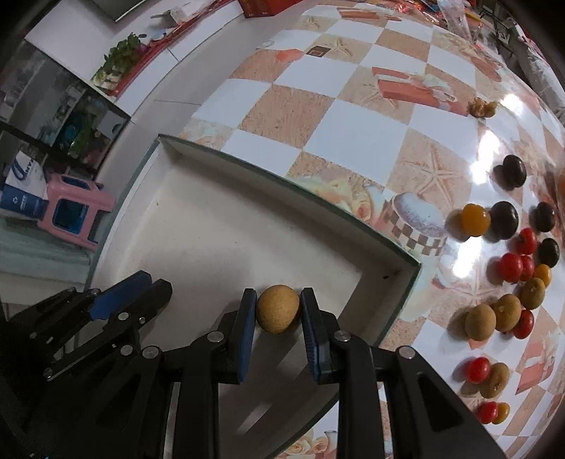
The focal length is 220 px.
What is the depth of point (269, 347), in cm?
12.9
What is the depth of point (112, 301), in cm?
11.5
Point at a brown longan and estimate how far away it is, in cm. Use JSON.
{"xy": [277, 309], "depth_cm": 10.4}
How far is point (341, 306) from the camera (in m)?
0.123
